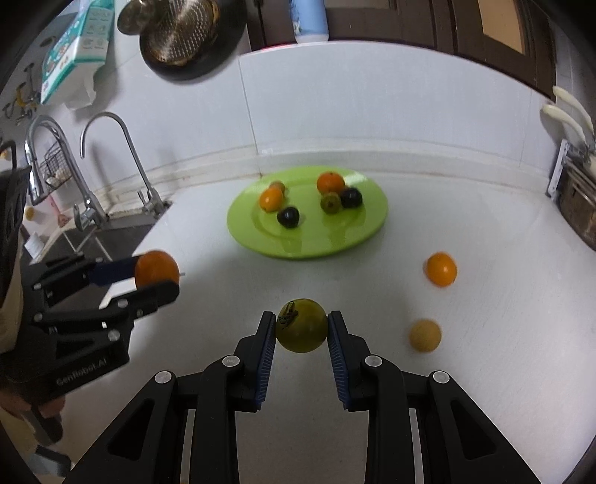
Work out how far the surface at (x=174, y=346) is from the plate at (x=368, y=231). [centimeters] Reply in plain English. The surface at (x=174, y=346) and the plate at (x=368, y=231) are 23.6 centimeters apart.
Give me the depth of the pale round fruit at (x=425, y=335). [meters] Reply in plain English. The estimated depth of the pale round fruit at (x=425, y=335) from the camera is 0.151 meters.
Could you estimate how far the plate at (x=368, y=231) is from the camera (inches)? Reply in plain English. The plate at (x=368, y=231) is at a depth of 9.6 inches.
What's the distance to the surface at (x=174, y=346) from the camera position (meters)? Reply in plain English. The range from the camera to the surface at (x=174, y=346) is 0.190 meters.
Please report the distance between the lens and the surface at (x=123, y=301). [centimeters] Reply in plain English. The estimated depth of the surface at (x=123, y=301) from the camera is 10.1 centimeters.
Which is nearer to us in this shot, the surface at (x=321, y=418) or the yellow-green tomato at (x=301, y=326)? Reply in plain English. Depth-wise, of the surface at (x=321, y=418) and the yellow-green tomato at (x=301, y=326), the nearer is the yellow-green tomato at (x=301, y=326).
